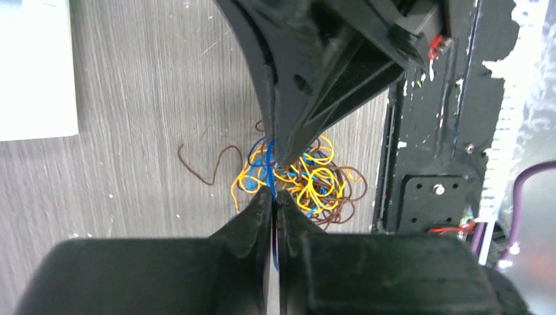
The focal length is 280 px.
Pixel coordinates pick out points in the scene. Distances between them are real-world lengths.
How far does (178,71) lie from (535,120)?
367 millimetres

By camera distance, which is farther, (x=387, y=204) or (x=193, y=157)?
(x=387, y=204)

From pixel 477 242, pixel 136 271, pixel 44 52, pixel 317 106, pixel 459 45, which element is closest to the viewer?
pixel 136 271

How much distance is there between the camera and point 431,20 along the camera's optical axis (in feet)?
0.28

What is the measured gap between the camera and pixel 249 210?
109mm

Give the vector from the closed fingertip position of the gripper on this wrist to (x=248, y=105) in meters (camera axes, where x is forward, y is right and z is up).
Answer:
(0.133, -0.026, 0.071)

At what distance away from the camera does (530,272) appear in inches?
13.50

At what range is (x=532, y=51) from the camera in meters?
0.27

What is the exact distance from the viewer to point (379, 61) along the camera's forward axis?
11.5 cm

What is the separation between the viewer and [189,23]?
0.26 metres

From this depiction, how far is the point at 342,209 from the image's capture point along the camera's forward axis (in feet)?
1.04

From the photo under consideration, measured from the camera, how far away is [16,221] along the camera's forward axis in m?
0.30

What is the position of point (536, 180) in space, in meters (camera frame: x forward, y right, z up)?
(0.311, 0.286, -0.023)

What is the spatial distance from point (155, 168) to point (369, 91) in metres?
0.24

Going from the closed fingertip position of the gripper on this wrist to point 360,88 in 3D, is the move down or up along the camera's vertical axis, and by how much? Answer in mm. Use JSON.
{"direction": "up", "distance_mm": 52}

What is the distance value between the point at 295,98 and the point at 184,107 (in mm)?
204

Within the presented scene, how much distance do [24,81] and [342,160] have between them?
0.29 metres

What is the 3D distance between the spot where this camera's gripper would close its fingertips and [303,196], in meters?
0.15

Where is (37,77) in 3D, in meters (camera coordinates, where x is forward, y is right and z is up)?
(0.226, -0.194, 0.066)

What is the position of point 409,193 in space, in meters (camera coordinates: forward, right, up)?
(0.306, 0.143, -0.037)

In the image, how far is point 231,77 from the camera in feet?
0.90

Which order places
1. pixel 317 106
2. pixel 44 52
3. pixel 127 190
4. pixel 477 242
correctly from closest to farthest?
1. pixel 317 106
2. pixel 44 52
3. pixel 127 190
4. pixel 477 242

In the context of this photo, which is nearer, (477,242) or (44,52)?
(44,52)

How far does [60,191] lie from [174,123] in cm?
14.7

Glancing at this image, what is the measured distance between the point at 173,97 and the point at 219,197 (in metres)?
0.11

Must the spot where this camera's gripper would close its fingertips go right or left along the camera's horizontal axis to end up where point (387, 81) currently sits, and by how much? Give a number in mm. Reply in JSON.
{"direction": "right", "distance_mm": 54}

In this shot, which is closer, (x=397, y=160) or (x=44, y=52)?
(x=44, y=52)
